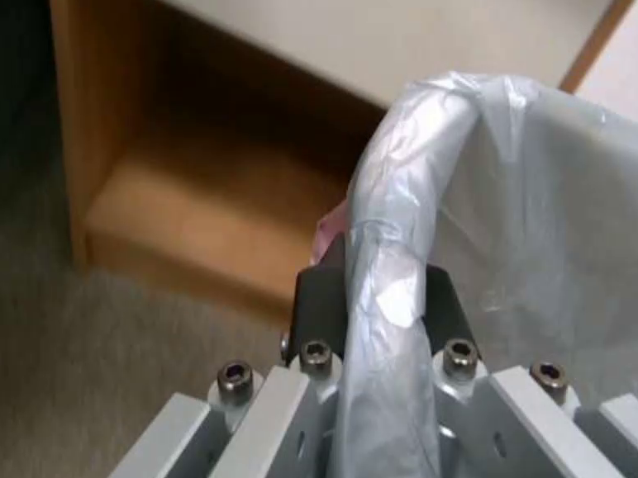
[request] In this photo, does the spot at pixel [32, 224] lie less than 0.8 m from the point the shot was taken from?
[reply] yep
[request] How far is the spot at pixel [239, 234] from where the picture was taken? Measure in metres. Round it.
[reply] 0.49 m
